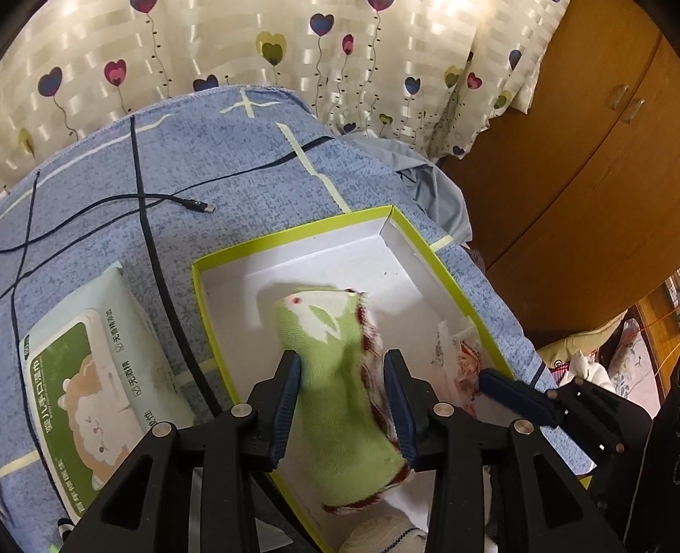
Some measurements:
Question: the depth at pixel column 349, row 346?
Answer: 0.125 metres

Question: In three-dimensional space, how far apart are pixel column 474, row 254 and pixel column 349, row 346?
Answer: 0.675 metres

Question: Range to pixel column 187, row 195?
Answer: 0.209 metres

Question: Guess how far pixel column 122, row 313 is from the lens.
Answer: 0.099 metres

Question: Please tell me whether pixel column 474, row 254 or pixel column 162, row 110 is farther from the camera.
Answer: pixel column 474, row 254

Question: Find the distance between pixel column 554, row 333 and the camera.
Answer: 0.709 metres

Question: Between pixel column 122, row 313 and pixel column 187, row 195, what's the distance?
Answer: 0.144 metres

